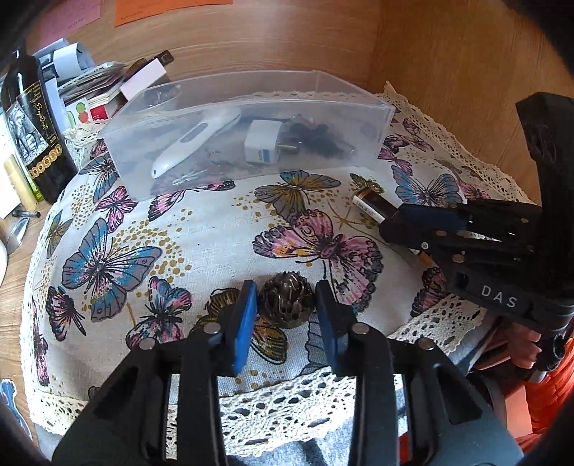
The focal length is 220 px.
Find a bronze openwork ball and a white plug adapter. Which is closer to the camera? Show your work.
Bronze openwork ball: pixel (287, 300), depth: about 10.9 cm
White plug adapter: pixel (261, 147), depth: about 17.4 cm
Depths: 10.9 < 17.4
Closer: bronze openwork ball
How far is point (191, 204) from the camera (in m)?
0.167
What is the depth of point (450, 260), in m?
0.087
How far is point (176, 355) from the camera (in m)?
0.067
